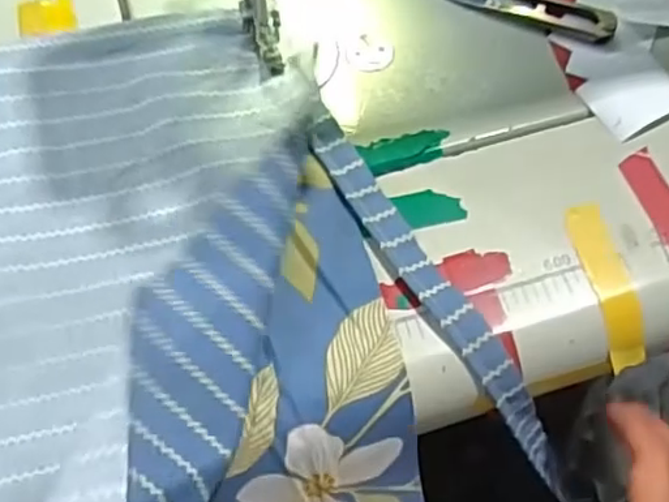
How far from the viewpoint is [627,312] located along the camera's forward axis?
0.325 m

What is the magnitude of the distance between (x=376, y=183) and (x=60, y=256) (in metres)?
0.145

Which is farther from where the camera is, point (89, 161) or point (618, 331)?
point (89, 161)

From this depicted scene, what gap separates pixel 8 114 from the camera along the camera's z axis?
38.6cm

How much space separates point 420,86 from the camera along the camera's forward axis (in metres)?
0.387

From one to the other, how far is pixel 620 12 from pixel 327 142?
0.573 feet

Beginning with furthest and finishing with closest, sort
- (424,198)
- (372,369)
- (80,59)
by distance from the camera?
(80,59)
(424,198)
(372,369)

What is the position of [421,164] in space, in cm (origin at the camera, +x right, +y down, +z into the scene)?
(4.3, -4.1, 36.4)

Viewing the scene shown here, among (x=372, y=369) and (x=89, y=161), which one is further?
(x=89, y=161)

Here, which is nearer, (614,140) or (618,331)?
(618,331)

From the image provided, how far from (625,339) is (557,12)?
184 mm

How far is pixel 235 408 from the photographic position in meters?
0.304

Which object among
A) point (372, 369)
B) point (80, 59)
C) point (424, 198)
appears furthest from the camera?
point (80, 59)

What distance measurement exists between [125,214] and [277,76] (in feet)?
0.336

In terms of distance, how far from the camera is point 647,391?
499 millimetres

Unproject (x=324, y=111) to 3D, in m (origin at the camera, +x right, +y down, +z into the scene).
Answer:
(-0.004, -0.068, 0.377)

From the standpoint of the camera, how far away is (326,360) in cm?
31.8

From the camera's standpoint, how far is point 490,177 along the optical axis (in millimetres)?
357

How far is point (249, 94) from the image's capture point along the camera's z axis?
0.385 metres

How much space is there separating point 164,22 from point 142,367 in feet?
0.643

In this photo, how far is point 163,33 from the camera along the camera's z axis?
1.337 feet

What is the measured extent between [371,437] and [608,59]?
0.228 metres

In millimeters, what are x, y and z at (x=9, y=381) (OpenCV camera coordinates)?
(-132, 54, 322)
